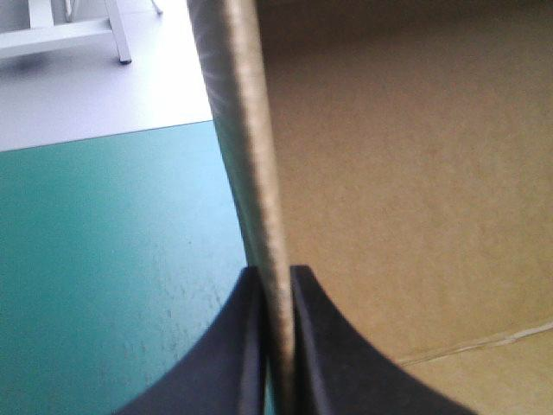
the spot at pixel (352, 357) depth estimate ... 7 cm
the spot at pixel (29, 226) depth estimate ... 46 cm
the spot at pixel (16, 81) depth estimate ... 109 cm
the spot at pixel (113, 317) depth estimate ... 41 cm
